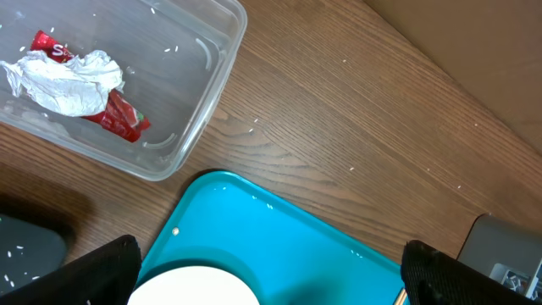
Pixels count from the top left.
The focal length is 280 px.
left or right: which way must the red wrapper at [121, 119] shift to be centred horizontally in the frame?
Answer: right
Suppose the gripper extends 310 millimeters forward. Do the fingertips end up beyond the point level with the red wrapper?
Answer: yes
what side of the gripper is the tissue on, horizontally speaking, in this image?
Answer: left
Is the robot's gripper left of the teal tray at [249, 235] in this frame?
Answer: no
Considering only the image's vertical axis, to reach the red wrapper, which way does the teal tray at [249, 235] need to move?
Answer: up
To drag the teal tray at [249, 235] across to the tissue, does it go up or down in the image?
Answer: up
fingertips short of the tissue after moving the gripper 100 millimeters forward?
Answer: yes
